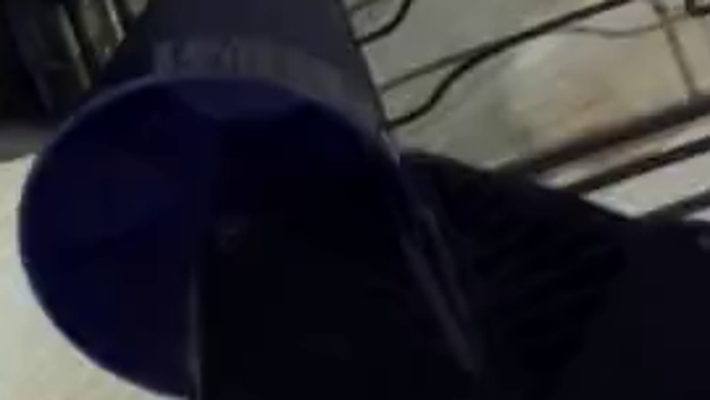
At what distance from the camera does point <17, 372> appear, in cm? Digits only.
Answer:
30.5
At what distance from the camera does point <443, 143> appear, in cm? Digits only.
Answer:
32.0
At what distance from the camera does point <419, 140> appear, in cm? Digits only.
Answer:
31.9
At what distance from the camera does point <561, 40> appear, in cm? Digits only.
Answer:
32.5
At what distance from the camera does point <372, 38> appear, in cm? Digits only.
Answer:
31.4
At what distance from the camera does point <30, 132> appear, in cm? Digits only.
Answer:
20.6
